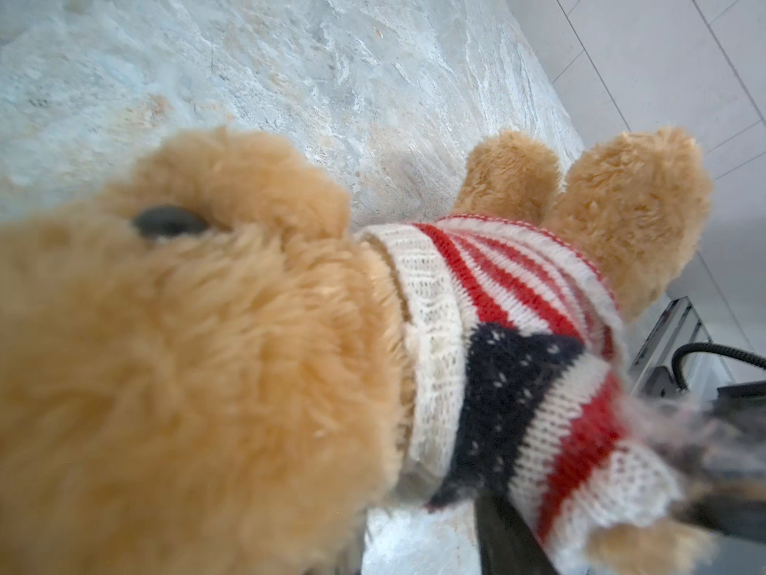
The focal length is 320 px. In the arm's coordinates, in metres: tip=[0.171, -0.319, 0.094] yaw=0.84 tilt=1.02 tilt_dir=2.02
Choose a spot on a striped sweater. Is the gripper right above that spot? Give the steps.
Striped sweater: pixel (514, 328)
Spot straight below the gripper: (324, 483)
Gap right in the picture: about 0.010 m
Gap up in the picture: about 0.038 m
Picture right, in the arm's axes = (cos(yaw), sin(yaw)) = (cos(0.84), sin(0.84)) = (0.667, 0.745)
Picture up, in the arm's axes = (-sin(yaw), cos(yaw)) = (-0.745, 0.667)
Move = gap right * picture right + gap up * picture up = 0.010 * (0.667, 0.745) + 0.038 * (-0.745, 0.667) = (-0.022, 0.033) m
Target = tip + move = (0.171, -0.319) + (-0.022, 0.033) = (0.149, -0.286) m
Length of the move = sqrt((-0.022)^2 + 0.033^2) = 0.040 m
Lined up (within 0.02 m)? 0.040 >= 0.02, so no
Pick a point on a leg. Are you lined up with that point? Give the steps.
Leg: pixel (632, 206)
Spot straight below the gripper: (324, 483)
Gap right in the picture: about 0.075 m
Gap up in the picture: about 0.096 m
Picture right, in the arm's axes = (cos(yaw), sin(yaw)) = (cos(0.84), sin(0.84)) = (0.667, 0.745)
Picture up, in the arm's axes = (-sin(yaw), cos(yaw)) = (-0.745, 0.667)
Move = gap right * picture right + gap up * picture up = 0.075 * (0.667, 0.745) + 0.096 * (-0.745, 0.667) = (-0.021, 0.120) m
Target = tip + move = (0.171, -0.319) + (-0.021, 0.120) = (0.150, -0.199) m
Length of the move = sqrt((-0.021)^2 + 0.120^2) = 0.122 m
Lined up (within 0.02 m)? 0.122 >= 0.02, so no
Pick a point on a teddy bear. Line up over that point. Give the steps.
Teddy bear: pixel (437, 360)
Spot straight below the gripper: (324, 483)
Gap right in the picture: about -0.011 m (measured parallel to the ground, though from here the point appears right of the landing spot)
Gap up in the picture: about 0.029 m
Picture right, in the arm's axes = (cos(yaw), sin(yaw)) = (cos(0.84), sin(0.84)) = (0.667, 0.745)
Picture up, in the arm's axes = (-sin(yaw), cos(yaw)) = (-0.745, 0.667)
Move = gap right * picture right + gap up * picture up = -0.011 * (0.667, 0.745) + 0.029 * (-0.745, 0.667) = (-0.029, 0.011) m
Target = tip + move = (0.171, -0.319) + (-0.029, 0.011) = (0.142, -0.308) m
Length of the move = sqrt((-0.029)^2 + 0.011^2) = 0.031 m
Lined up before moving (within 0.02 m)? 0.031 >= 0.02, so no
